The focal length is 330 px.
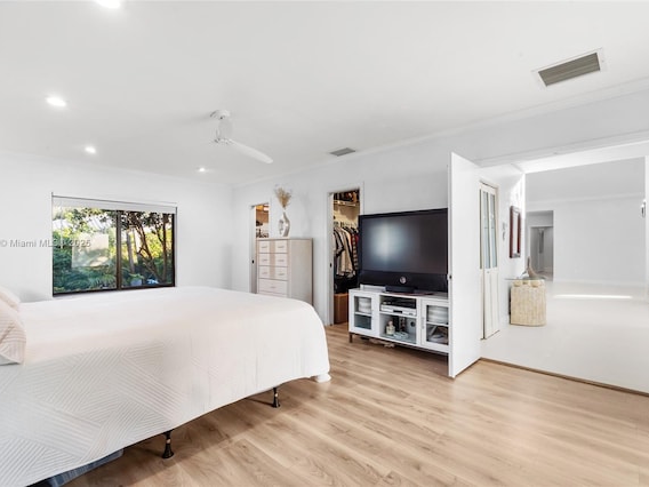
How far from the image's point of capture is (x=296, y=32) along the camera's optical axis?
186 centimetres

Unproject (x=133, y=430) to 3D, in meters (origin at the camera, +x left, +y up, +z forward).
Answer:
(0.98, -0.95, 1.63)

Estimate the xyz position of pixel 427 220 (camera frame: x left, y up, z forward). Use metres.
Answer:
(-1.08, 0.25, 3.51)

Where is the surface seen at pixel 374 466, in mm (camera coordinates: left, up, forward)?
(-254, -1161, 1724)

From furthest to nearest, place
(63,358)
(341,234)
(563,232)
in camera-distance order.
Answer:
(563,232), (341,234), (63,358)

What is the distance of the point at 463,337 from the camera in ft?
10.1

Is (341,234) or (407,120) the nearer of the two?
(407,120)

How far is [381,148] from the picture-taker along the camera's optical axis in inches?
163

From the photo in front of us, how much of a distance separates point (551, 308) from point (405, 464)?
5435 mm

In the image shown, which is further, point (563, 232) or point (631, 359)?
point (563, 232)

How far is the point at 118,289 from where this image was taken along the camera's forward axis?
4846 millimetres

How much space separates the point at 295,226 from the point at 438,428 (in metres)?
3.65

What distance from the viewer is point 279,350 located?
237 centimetres

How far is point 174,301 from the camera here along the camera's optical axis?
270cm

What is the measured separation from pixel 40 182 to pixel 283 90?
3.71m

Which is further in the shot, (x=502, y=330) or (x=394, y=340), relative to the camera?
(x=502, y=330)

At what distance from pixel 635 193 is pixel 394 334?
8850 mm

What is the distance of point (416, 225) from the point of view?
11.8 feet

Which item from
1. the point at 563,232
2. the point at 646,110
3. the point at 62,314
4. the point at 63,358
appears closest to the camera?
the point at 63,358

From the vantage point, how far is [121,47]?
1919 mm

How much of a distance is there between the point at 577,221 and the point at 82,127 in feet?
37.5

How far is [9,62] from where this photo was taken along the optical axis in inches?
80.0

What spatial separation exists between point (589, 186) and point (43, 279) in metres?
11.1
